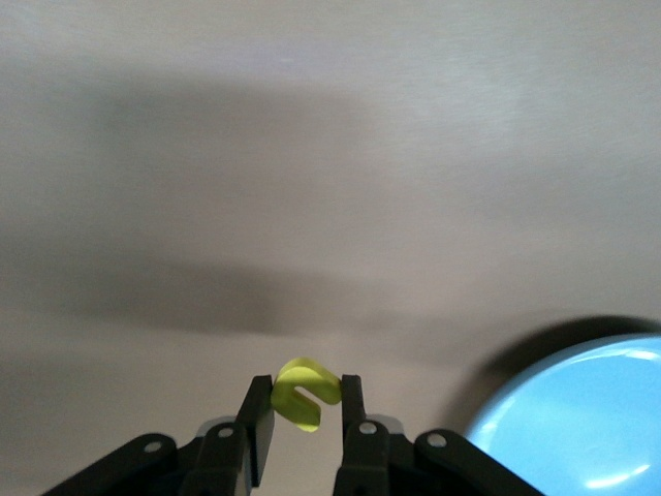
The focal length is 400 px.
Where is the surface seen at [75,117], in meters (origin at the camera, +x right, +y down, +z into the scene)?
(-0.120, -0.062, 0.185)

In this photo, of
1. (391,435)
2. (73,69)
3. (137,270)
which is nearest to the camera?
(391,435)

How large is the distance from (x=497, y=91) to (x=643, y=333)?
0.170 m

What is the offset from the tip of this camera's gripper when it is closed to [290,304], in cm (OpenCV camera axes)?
(-1.2, -3.0, 5.7)

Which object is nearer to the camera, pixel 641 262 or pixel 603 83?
pixel 603 83

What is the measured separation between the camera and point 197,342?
0.228 meters

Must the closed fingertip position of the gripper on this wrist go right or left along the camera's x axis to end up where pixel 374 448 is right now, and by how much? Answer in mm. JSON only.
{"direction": "right", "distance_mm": 22}

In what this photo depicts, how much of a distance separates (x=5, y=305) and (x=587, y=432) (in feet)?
1.156

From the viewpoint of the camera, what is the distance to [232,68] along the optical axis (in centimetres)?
18.0

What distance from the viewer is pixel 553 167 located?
0.656 ft

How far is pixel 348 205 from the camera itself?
0.203 metres

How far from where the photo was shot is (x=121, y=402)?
0.789 feet

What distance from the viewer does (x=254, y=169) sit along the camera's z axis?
0.196 meters

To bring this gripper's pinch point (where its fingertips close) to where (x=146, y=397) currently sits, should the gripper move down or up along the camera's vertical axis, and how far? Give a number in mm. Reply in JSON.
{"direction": "down", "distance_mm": 30}

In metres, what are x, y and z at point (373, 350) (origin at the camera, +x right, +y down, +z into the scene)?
(0.024, 0.059, 0.233)

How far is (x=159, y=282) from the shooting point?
0.703 ft

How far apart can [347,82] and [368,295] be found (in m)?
0.109

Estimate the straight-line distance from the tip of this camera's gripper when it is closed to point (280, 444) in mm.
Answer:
115

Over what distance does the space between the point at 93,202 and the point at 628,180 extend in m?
0.272

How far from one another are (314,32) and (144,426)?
9.62 inches

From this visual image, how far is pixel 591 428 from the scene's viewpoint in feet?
0.822

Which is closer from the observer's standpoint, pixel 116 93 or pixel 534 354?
pixel 116 93

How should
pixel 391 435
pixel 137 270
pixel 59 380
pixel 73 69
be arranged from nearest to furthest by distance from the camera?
pixel 391 435, pixel 73 69, pixel 137 270, pixel 59 380

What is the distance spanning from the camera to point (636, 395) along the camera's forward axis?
0.243 metres

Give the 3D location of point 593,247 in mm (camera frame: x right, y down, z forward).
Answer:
(141, -1, 215)

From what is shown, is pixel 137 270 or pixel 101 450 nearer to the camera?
pixel 137 270
